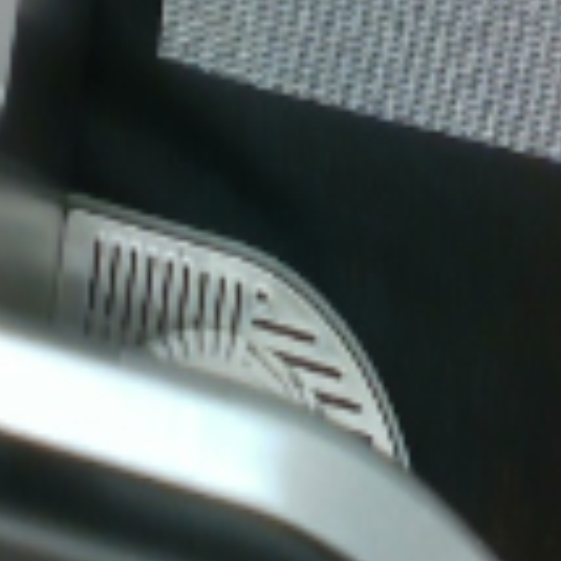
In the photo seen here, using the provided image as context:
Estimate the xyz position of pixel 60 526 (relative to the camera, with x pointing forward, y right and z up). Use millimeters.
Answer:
(137, -24, -18)

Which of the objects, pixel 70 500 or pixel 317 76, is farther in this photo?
pixel 317 76

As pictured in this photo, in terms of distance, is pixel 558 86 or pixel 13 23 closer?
pixel 13 23

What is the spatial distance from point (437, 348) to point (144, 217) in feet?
0.34

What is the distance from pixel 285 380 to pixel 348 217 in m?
0.05

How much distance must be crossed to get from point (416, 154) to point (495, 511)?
3.30 inches

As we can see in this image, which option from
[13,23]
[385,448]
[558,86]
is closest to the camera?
[13,23]

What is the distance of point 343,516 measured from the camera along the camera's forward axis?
0.447ft

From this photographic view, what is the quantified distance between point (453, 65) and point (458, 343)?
0.203ft

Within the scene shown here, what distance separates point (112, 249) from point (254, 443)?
273 mm

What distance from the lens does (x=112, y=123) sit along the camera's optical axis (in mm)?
425

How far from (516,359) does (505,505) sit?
0.108ft

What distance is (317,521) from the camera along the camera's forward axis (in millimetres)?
137

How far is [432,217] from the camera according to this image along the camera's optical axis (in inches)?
16.93

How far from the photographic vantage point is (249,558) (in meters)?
0.14

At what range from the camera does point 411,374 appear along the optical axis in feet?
1.41

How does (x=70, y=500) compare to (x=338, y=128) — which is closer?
(x=70, y=500)

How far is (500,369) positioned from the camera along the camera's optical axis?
43.1 centimetres

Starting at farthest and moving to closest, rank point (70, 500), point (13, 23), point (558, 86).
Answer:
1. point (558, 86)
2. point (13, 23)
3. point (70, 500)

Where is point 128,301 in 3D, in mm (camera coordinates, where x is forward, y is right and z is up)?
(406, -48, -4)

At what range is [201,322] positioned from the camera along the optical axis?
0.41 metres

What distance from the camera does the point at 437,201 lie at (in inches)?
16.93

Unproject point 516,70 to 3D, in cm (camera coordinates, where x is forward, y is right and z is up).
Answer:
(43.2, 7.9, 4.7)
